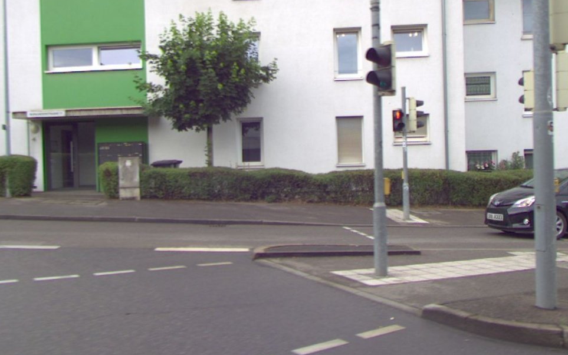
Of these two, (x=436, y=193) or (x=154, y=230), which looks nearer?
(x=154, y=230)

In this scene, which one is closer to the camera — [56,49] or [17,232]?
[17,232]

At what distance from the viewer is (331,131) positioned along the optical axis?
1900 cm

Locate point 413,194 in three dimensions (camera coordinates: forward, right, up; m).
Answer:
(18.72, 4.06, -0.52)

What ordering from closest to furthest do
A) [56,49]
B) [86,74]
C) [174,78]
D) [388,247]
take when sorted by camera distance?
[388,247], [174,78], [86,74], [56,49]

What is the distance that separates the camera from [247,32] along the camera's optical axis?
17.3 metres

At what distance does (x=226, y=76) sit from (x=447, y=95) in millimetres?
7014

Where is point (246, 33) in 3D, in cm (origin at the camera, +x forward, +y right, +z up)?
(1761, -114, 420)

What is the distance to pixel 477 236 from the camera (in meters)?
11.9

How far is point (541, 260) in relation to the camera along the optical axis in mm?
8465

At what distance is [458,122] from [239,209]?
25.8ft

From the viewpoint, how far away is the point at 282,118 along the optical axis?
19.1 meters

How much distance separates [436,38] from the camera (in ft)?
61.1

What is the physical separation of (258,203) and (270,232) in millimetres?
4980

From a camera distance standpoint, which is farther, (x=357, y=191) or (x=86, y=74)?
(x=86, y=74)

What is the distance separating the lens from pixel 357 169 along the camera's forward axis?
17.6 metres

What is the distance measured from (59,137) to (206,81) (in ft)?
25.4

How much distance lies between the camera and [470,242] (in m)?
10.7

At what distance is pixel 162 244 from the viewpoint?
31.0 ft

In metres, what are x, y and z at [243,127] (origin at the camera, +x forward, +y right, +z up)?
(21.88, -1.53, 1.80)

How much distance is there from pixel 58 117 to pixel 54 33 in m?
2.80

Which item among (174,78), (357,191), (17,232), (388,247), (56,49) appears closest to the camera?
(388,247)

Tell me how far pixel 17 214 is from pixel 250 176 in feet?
20.8
